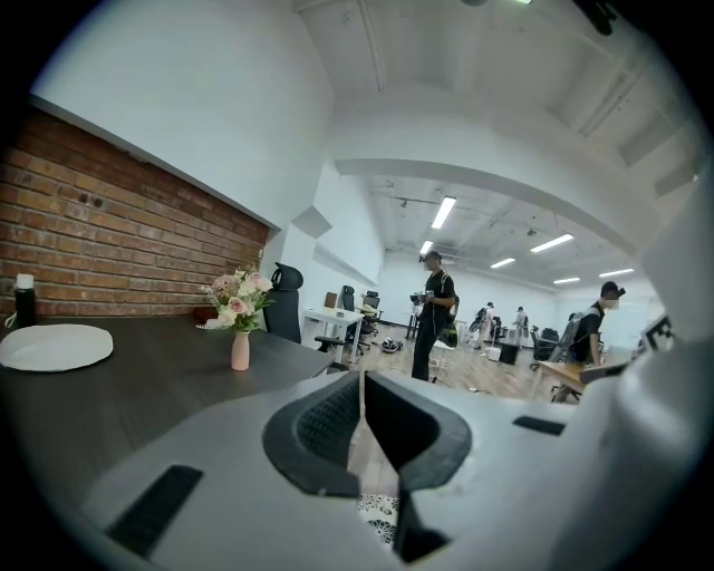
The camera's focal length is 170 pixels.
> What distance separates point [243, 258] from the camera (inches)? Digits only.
40.8
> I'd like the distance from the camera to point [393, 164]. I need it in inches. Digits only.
46.6
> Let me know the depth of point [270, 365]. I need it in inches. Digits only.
21.3
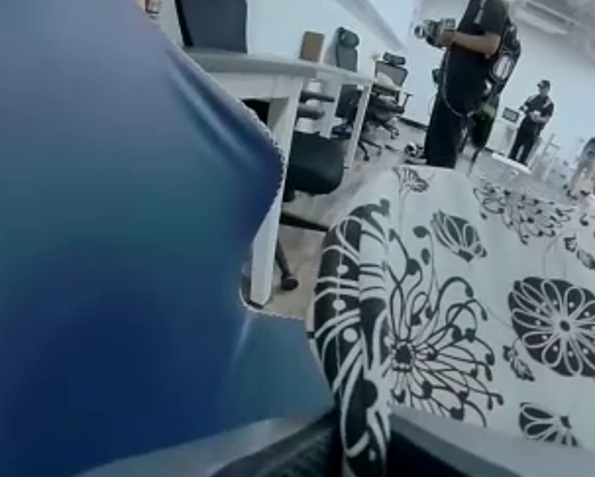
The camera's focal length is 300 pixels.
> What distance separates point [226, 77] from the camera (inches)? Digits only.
16.6
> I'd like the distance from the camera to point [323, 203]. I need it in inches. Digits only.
70.7
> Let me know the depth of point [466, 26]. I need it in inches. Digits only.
53.9
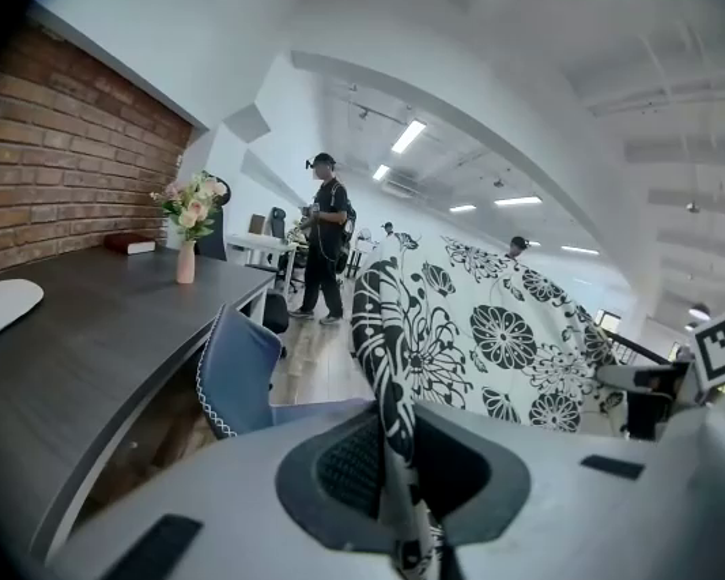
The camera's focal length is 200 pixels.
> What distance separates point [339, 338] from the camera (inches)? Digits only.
82.3
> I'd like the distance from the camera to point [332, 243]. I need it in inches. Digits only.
81.8
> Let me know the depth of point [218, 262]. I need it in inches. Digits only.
34.5
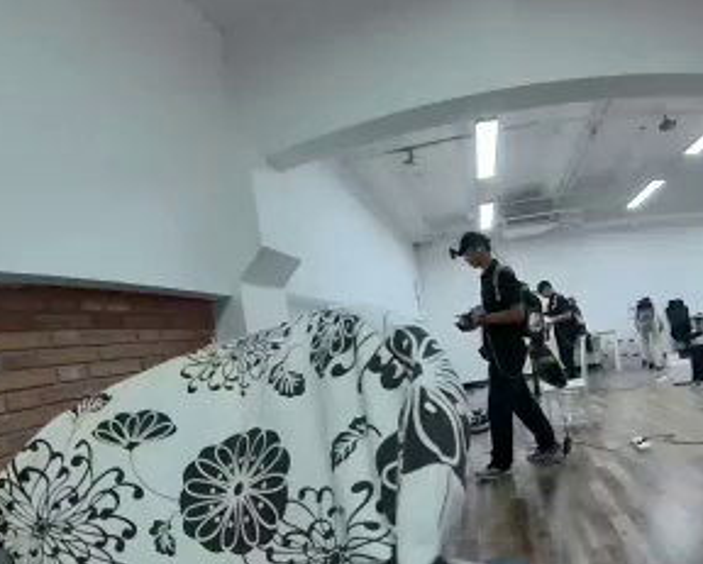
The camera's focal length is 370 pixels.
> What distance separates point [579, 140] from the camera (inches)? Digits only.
165.2
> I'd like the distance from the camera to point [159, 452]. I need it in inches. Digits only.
9.6
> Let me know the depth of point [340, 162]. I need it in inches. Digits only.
159.4
